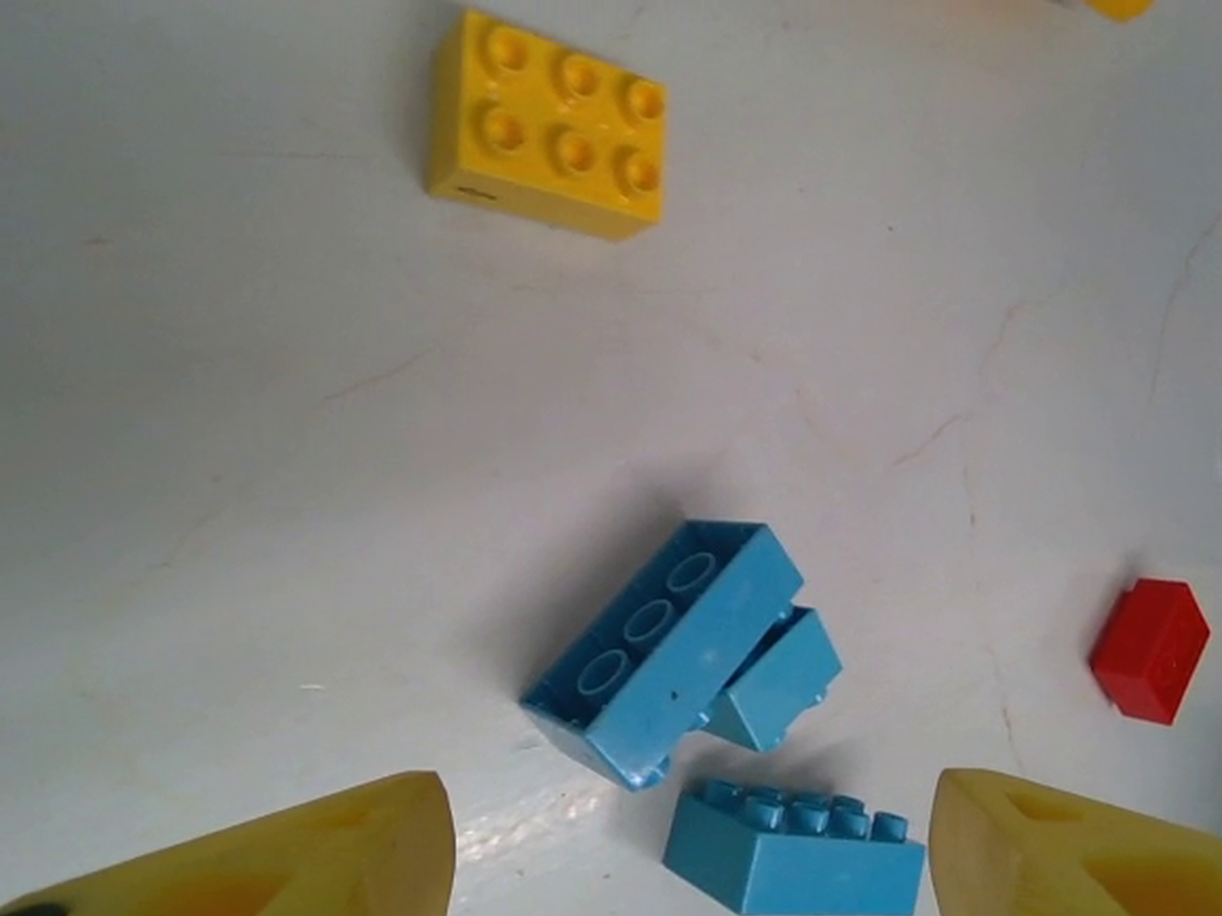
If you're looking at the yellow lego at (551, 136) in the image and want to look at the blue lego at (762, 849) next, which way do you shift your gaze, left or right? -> Right
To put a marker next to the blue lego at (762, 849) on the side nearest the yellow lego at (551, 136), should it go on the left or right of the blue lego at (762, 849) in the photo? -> Left
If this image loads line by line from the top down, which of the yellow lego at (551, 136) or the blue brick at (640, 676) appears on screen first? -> The yellow lego
